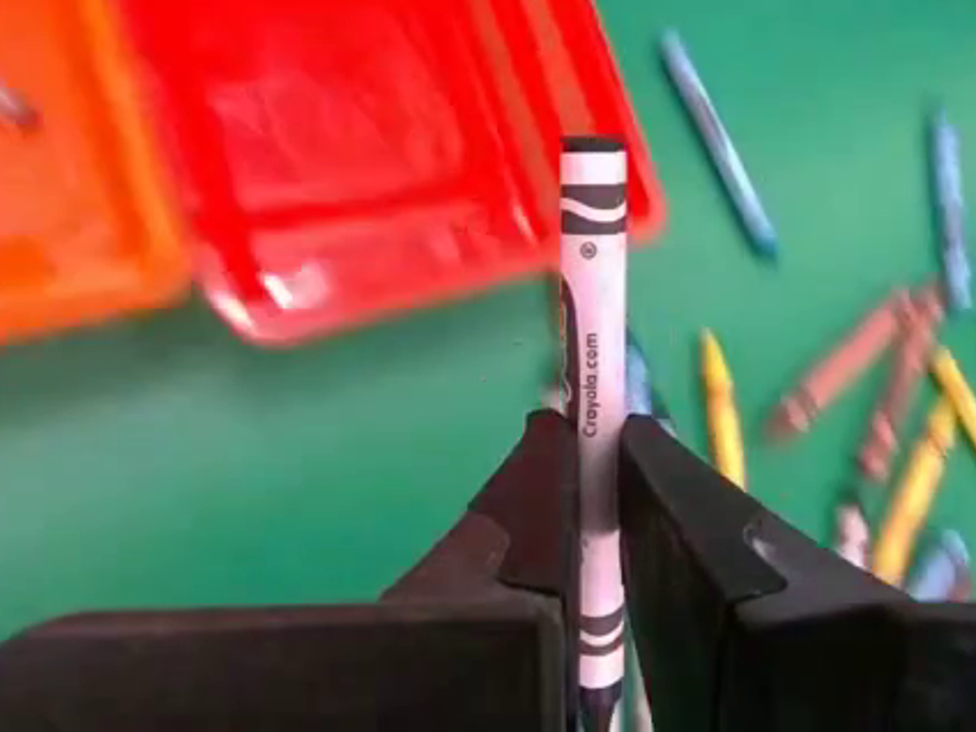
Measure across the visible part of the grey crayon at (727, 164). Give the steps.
Actual span ≈ 9.5 cm
Endpoints: (665, 32), (771, 257)
Apparent span = √((771 − 665)² + (257 − 32)²) = 249 px
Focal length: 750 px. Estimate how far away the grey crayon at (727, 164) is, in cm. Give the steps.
Depth = focal length × actual span / apparent span = 750 × 9.5 / 249 = 28.6 cm
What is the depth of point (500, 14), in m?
0.246
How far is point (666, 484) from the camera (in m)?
0.081
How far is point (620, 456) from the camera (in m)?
0.094
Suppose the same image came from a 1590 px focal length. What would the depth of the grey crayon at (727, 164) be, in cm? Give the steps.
Depth = focal length × actual span / apparent span = 1590 × 9.5 / 249 = 60.7 cm
